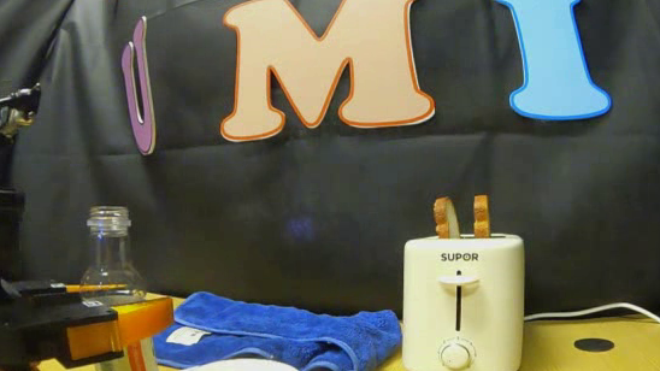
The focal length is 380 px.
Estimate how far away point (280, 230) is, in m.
0.660
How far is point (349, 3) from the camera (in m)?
0.587
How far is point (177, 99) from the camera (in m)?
0.680
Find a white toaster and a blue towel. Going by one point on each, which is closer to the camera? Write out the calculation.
White toaster: at (460, 324), depth ≈ 35.8 cm
Blue towel: at (326, 346), depth ≈ 41.1 cm
Compare the depths: 35.8 < 41.1
Closer: white toaster
